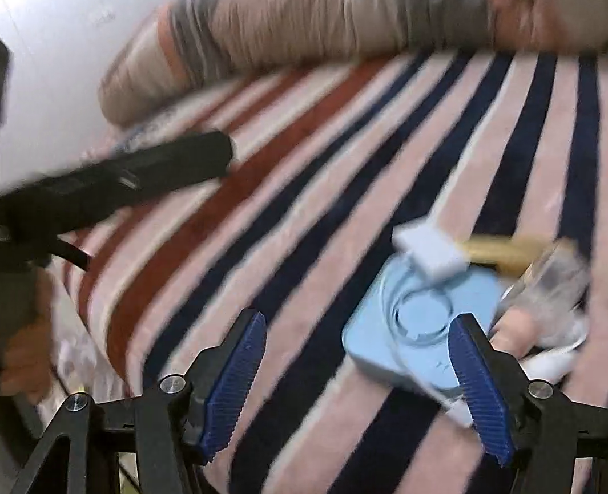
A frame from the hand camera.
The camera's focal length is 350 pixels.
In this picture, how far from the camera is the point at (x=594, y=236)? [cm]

Around 19.5 centimetres

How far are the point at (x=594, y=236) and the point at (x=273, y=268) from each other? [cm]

Around 26.5 centimetres

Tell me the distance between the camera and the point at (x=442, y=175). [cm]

Around 30.1 centimetres

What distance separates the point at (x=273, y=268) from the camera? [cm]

Around 30.5 centimetres

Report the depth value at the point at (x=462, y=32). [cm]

Around 43.6 centimetres

